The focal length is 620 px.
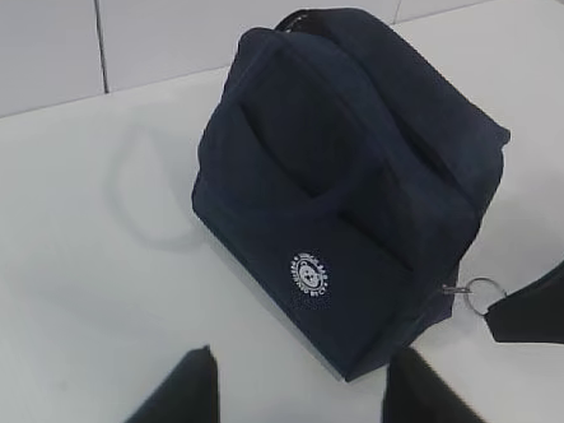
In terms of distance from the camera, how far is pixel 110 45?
1.971ft

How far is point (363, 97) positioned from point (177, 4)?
30.9cm

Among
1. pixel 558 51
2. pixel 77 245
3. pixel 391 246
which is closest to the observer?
pixel 391 246

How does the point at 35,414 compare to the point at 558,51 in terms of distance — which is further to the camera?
the point at 558,51

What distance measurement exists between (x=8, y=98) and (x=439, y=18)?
548mm

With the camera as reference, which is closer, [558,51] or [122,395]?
[122,395]

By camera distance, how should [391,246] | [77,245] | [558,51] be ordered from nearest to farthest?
[391,246]
[77,245]
[558,51]

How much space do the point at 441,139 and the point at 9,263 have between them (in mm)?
339

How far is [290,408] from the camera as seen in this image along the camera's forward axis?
442 mm

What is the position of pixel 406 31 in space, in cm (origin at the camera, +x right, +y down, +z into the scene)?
(16.0, -23.1, 81.1)

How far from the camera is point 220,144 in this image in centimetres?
44.2

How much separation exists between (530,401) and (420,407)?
1.422ft

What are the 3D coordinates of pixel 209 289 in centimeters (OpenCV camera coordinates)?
(-5.8, 6.3, 49.9)

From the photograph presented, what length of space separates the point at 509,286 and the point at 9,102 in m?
0.480

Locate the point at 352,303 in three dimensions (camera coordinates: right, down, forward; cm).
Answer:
(4.6, 6.1, 40.9)

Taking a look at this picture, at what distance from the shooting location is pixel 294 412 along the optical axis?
0.440 m

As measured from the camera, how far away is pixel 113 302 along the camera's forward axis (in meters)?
0.479

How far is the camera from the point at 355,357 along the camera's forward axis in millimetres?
428

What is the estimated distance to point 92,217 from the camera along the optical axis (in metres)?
0.533

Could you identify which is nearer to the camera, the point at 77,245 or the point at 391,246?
the point at 391,246

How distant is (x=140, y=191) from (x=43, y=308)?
0.451ft

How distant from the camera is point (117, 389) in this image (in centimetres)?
43.5

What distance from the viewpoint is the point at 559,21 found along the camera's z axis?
0.885 meters
